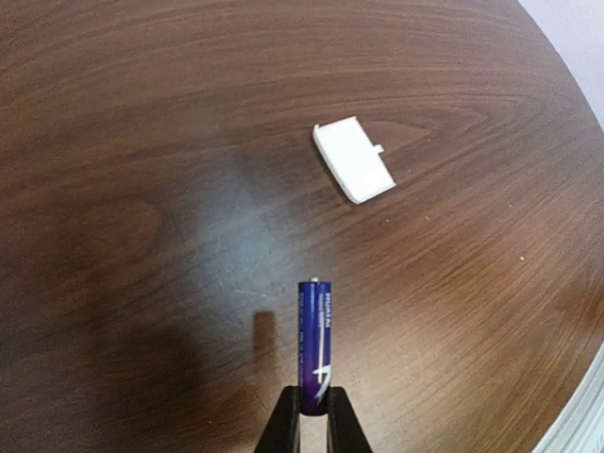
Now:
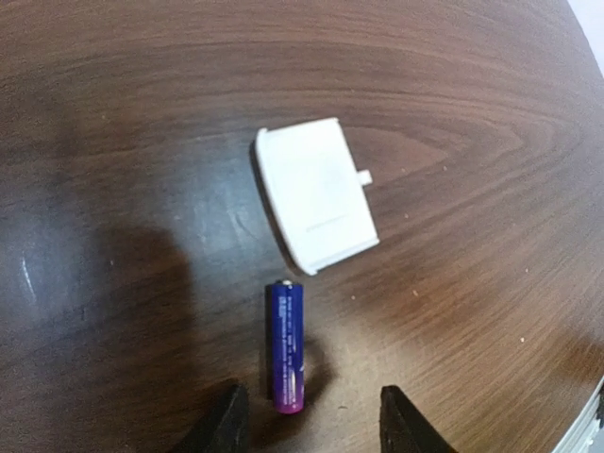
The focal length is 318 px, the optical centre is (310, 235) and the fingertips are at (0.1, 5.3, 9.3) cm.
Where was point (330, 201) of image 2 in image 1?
[361, 163]
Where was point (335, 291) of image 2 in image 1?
[375, 216]
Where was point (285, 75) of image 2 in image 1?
[318, 96]
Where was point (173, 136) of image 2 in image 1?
[264, 135]
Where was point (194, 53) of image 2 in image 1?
[263, 87]
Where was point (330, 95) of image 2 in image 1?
[347, 105]
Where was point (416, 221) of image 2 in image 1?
[417, 173]
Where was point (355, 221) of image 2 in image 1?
[378, 174]
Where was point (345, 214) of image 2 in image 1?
[372, 171]
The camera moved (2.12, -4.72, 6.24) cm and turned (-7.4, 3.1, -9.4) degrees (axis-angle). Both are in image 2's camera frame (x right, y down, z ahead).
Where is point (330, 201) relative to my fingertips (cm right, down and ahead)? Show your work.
In image 1: (361, 163)
Lens distortion: small
Corrected for the turn = (361, 163) rotated by (7.4, -3.1, 9.4) degrees = (360, 128)
Parallax in y = 128 - 201 = -73 px
Pixels from centre = 128 - 235 = -107 px
Depth = (focal length * move down - pixels from centre * move ahead) / parallax = (318 * (-4.72) - (-107) * 6.24) / (-73) = (-1500.96 - (-667.68)) / (-73) = -833.28 / (-73) = 11.4 cm
Right of the camera = (x - centre x) * depth / focal length = (330 - 310) * 11.4 / 318 = 0.7 cm
Down from the camera = (y - centre y) * depth / focal length = (201 - 235) * 11.4 / 318 = -1.2 cm
Offset = (right, down, depth) - fingertips = (0.7, -1.2, 11.4) - (0.1, 5.3, 9.3) = (0.6, -6.5, 2.1) cm
Between the fingers? no
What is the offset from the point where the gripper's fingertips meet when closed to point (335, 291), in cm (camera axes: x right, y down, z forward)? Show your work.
In image 1: (375, 216)
Lens distortion: small
Corrected for the turn = (375, 216) rotated by (7.4, -3.1, 9.4) degrees = (364, 184)
Parallax in y = 184 - 291 = -107 px
Pixels from centre = 184 - 235 = -51 px
Depth = (focal length * move down - pixels from centre * move ahead) / parallax = (318 * (-4.72) - (-51) * 6.24) / (-107) = (-1500.96 - (-318.24)) / (-107) = -1182.72 / (-107) = 11.1 cm
Right of the camera = (x - centre x) * depth / focal length = (335 - 310) * 11.1 / 318 = 0.9 cm
Down from the camera = (y - centre y) * depth / focal length = (291 - 235) * 11.1 / 318 = 2.0 cm
Offset = (right, down, depth) - fingertips = (0.9, 2.0, 11.1) - (0.1, 5.3, 9.3) = (0.8, -3.3, 1.8) cm
Between the fingers? no
